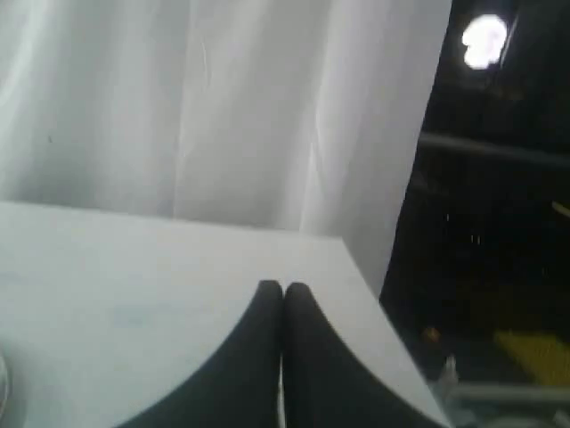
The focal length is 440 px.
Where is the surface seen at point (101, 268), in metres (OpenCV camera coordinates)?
(-0.238, 0.097, 0.575)

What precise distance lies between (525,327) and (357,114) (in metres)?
0.70

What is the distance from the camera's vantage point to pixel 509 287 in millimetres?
1237

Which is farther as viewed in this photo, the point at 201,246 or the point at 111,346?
the point at 201,246

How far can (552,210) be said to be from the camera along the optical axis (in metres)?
1.36

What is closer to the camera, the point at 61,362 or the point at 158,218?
the point at 61,362

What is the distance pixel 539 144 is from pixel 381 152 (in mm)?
771

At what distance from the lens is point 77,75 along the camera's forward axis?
0.71 m

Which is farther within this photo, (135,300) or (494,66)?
(494,66)

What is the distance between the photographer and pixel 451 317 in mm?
1070

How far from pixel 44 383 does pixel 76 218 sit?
0.36 m

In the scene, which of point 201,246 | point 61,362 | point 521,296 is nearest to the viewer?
point 61,362

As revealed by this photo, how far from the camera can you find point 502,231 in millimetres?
1376

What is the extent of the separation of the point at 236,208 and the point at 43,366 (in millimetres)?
452

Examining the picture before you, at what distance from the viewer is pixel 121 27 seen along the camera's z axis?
69.4cm

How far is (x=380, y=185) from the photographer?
819 millimetres

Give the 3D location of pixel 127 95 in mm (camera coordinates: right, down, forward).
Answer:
(-257, -162, 728)

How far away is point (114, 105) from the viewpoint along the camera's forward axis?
73.2 centimetres

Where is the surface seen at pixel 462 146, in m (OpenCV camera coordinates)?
(0.519, -0.138, 1.282)

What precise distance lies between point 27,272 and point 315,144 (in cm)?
47.4

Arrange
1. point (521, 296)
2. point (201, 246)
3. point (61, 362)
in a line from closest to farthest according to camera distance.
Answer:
point (61, 362) < point (201, 246) < point (521, 296)

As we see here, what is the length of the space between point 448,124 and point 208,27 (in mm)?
856

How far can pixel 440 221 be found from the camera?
1361mm
